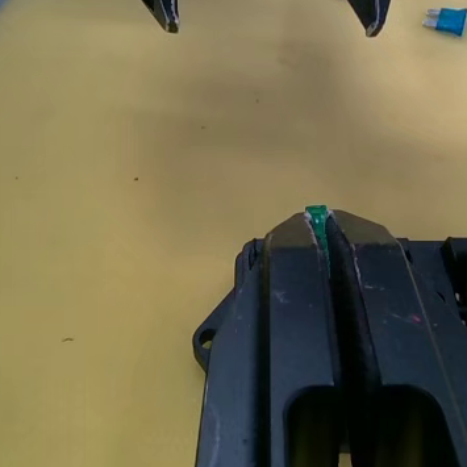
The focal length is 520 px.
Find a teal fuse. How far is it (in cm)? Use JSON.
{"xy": [449, 21], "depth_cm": 25.0}
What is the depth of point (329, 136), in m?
0.20
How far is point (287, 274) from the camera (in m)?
0.07
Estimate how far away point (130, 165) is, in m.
0.18
